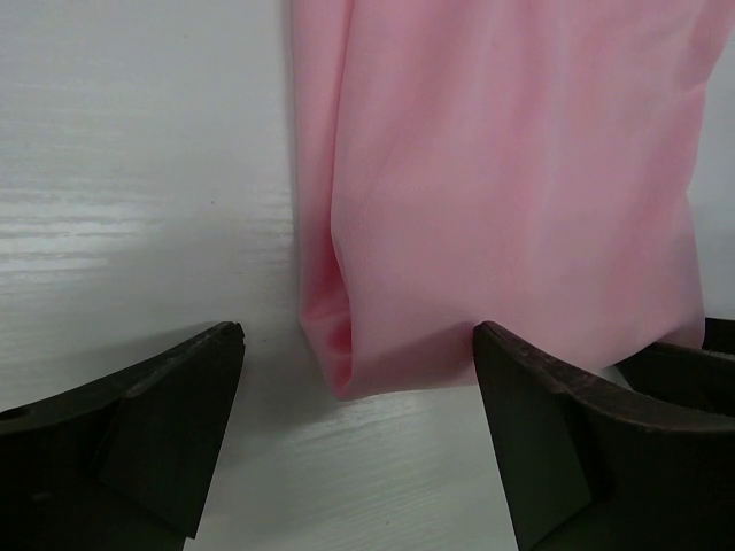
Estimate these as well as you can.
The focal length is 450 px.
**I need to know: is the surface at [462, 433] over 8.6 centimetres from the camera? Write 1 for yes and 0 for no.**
1

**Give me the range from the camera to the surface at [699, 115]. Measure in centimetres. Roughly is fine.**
22 centimetres.

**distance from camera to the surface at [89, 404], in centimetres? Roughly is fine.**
8 centimetres.

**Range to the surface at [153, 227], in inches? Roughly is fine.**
5 inches.

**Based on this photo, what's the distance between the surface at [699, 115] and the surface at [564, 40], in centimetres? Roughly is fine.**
9 centimetres.

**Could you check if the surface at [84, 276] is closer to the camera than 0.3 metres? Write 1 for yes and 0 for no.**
1

